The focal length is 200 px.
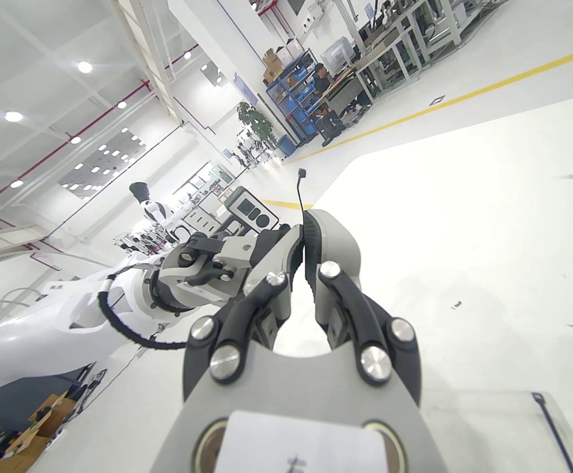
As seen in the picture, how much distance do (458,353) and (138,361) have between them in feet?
12.029

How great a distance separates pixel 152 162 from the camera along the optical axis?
553.7 centimetres

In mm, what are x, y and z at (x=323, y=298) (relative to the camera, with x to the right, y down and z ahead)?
(9, 34, 87)

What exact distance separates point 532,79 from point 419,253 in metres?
2.125

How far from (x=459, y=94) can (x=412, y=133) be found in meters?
0.520

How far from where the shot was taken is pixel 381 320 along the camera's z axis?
0.074 m

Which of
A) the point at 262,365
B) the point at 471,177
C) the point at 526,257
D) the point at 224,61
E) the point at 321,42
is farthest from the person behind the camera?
the point at 321,42

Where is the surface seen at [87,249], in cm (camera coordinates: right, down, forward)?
(-543.4, 70.4, 501.9)

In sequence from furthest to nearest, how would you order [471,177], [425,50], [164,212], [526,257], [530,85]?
[425,50]
[164,212]
[530,85]
[471,177]
[526,257]

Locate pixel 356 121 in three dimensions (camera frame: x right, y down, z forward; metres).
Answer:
(0.955, -1.797, 3.583)

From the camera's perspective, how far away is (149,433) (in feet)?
4.817

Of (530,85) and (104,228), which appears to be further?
(104,228)

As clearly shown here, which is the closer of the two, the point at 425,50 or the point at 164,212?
the point at 164,212

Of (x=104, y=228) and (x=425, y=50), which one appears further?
(x=104, y=228)

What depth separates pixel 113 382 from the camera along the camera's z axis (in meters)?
2.644

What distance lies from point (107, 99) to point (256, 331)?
7670mm

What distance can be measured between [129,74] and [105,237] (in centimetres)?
417.9

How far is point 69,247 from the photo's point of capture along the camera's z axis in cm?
483.5

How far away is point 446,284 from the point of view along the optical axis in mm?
246

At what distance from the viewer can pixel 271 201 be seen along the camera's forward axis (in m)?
3.644

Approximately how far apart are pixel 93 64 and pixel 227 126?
9.124ft

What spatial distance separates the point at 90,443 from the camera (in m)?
1.934

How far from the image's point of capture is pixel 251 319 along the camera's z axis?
2.81 inches
